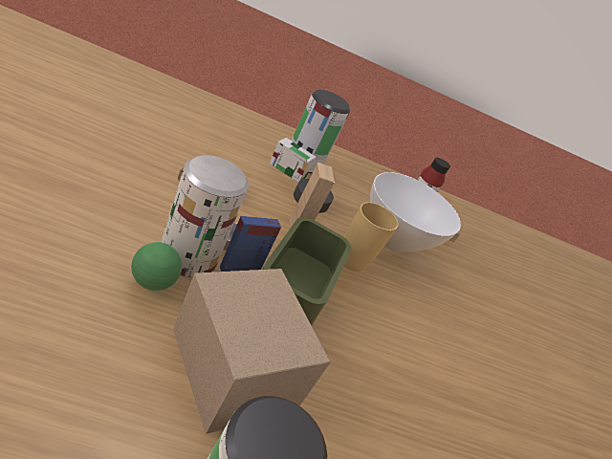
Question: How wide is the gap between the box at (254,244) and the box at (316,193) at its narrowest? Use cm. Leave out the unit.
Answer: 9

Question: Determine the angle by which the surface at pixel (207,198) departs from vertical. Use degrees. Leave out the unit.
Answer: 1

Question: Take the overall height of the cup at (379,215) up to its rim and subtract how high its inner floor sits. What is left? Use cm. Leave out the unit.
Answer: 8

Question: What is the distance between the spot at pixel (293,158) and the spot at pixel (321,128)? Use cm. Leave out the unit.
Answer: 6

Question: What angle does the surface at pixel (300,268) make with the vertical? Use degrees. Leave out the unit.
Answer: 90

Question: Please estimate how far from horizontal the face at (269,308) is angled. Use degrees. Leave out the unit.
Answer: 0

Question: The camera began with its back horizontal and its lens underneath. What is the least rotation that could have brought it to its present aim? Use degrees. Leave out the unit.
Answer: 56

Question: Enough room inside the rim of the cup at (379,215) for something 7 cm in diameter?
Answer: No

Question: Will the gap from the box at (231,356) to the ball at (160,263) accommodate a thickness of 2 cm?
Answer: Yes

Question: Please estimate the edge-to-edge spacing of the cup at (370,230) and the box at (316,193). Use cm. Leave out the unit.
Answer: 4

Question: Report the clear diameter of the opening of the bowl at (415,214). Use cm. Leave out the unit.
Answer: 14

